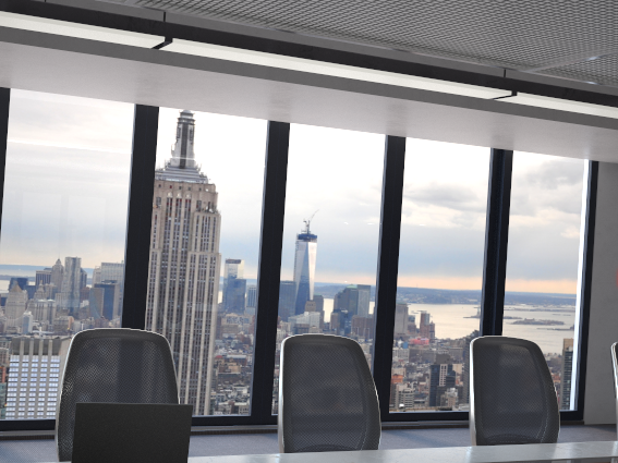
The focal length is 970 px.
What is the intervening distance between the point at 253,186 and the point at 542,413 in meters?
3.77

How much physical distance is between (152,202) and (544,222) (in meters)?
3.89

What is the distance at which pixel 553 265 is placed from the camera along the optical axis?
9.34 metres

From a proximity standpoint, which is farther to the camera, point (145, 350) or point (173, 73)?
point (173, 73)

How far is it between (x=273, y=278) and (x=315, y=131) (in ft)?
4.27

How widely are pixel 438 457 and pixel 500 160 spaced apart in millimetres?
5585

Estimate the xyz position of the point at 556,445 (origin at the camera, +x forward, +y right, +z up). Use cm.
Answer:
(431, 109, -94)

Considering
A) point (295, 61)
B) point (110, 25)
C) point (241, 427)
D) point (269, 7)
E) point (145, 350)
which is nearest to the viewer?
point (269, 7)

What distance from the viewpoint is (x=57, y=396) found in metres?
7.21

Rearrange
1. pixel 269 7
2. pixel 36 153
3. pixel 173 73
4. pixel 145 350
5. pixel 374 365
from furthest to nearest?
pixel 374 365 → pixel 36 153 → pixel 173 73 → pixel 145 350 → pixel 269 7

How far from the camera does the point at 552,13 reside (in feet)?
9.85

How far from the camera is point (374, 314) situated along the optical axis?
8.50 meters

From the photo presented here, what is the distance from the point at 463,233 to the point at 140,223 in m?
3.09

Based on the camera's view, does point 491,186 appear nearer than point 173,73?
No

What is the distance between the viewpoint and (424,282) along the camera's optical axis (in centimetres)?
873

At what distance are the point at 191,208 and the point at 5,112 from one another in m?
1.61

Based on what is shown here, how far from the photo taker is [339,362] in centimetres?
424

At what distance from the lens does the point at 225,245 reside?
7828 millimetres

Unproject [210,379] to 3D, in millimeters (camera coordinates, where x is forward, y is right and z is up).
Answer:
(7790, -795, -1199)

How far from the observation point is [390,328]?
337 inches

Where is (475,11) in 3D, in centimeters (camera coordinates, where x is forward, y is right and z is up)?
(302, 52, 68)

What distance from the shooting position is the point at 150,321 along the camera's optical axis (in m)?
7.55

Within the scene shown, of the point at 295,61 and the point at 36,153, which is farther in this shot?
the point at 36,153
